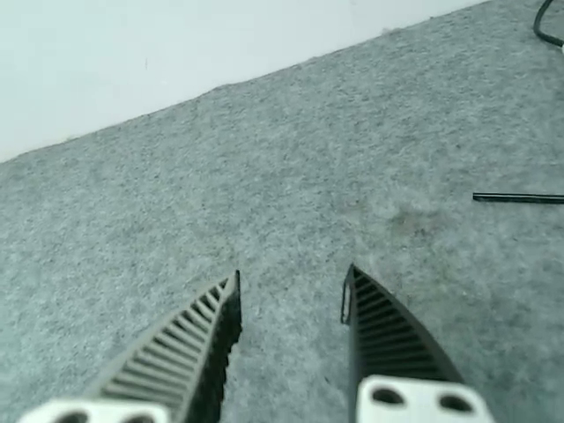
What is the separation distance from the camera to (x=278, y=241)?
0.270 metres

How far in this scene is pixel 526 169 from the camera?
0.811 feet

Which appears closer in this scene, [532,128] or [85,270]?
[532,128]

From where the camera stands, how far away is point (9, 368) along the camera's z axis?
0.878 feet

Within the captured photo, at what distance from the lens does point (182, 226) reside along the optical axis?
311 mm

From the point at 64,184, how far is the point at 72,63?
129 mm

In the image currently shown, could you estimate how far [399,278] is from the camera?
22.4cm

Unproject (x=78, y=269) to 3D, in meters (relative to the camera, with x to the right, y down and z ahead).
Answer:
(-0.159, 0.045, 0.315)

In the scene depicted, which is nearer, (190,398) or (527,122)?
(190,398)

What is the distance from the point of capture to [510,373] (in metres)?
0.176

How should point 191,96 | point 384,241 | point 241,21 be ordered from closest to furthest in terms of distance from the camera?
point 384,241, point 241,21, point 191,96

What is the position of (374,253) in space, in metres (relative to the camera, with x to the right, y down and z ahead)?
(0.057, 0.025, 0.240)

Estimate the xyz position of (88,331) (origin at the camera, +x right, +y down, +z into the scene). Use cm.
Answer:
(-12.9, 8.0, 26.8)

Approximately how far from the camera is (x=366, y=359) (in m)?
0.091

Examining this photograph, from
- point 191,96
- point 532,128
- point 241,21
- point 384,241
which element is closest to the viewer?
point 384,241

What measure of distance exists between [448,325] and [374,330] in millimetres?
119

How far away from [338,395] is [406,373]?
120 millimetres

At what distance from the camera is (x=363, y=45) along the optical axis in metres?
0.417

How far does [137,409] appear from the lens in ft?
0.236

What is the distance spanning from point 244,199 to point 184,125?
0.502ft

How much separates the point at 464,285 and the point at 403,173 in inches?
3.73

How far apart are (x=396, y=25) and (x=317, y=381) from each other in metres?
0.364

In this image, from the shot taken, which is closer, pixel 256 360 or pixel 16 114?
pixel 256 360
